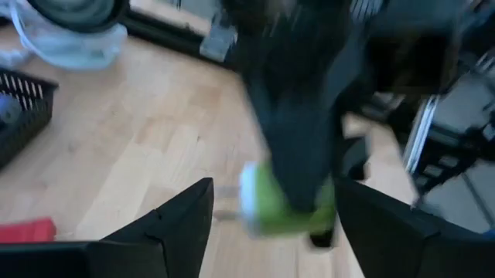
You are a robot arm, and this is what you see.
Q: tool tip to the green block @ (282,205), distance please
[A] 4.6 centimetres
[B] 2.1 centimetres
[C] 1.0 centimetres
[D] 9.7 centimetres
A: [C] 1.0 centimetres
